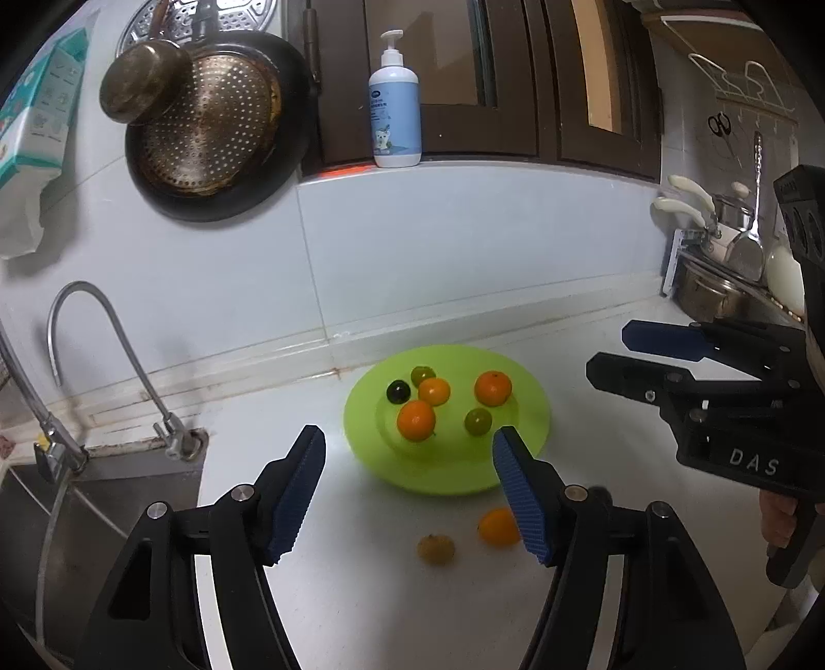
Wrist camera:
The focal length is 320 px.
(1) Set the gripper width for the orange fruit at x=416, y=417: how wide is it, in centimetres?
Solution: 3.7 cm wide.
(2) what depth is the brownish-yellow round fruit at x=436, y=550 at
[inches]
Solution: Depth: 7.7 in.
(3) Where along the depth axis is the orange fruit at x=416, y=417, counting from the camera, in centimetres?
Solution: It's 29.1 cm away.
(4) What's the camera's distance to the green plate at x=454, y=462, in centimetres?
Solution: Approximately 28.1 cm.
